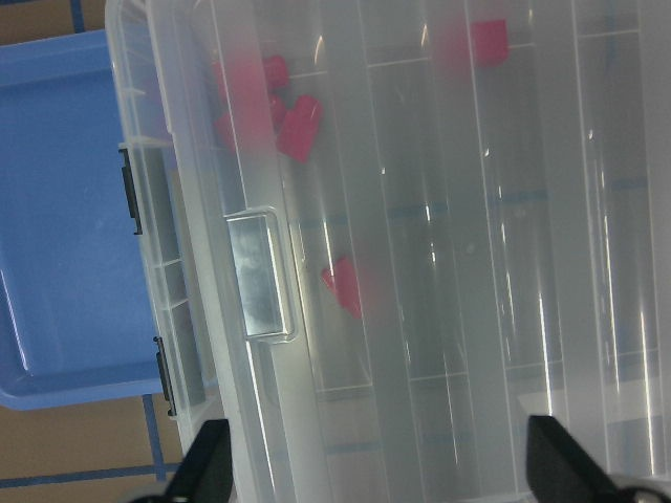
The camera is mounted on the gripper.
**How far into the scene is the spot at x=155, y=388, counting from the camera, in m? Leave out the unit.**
0.463

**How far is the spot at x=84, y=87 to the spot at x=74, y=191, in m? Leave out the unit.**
0.095

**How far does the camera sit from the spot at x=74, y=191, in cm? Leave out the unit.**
45.5

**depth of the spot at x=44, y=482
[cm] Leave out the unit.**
50.1

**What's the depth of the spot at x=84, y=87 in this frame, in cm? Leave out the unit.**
44.0

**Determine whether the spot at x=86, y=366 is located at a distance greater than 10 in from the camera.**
yes

